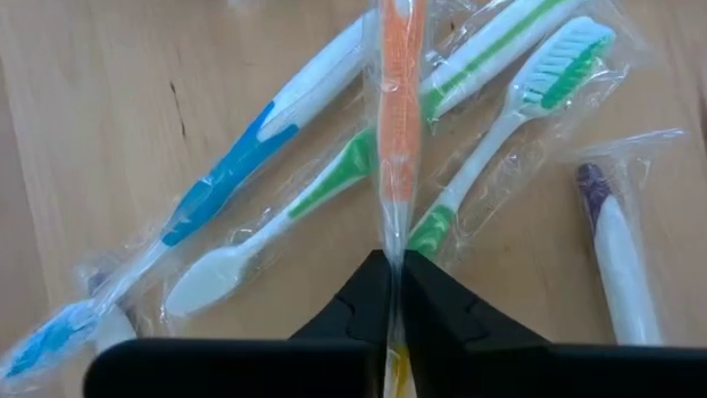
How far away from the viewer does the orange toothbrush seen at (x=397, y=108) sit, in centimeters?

I'd say 10.7 cm.

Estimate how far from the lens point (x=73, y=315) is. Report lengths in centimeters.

12.4 cm.

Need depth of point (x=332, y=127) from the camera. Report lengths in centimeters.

Close to 11.9 cm.

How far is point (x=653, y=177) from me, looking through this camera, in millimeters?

Roughly 105 mm.

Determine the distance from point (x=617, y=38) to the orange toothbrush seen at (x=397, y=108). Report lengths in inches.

Around 2.7 in, point to point.

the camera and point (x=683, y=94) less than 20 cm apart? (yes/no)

yes

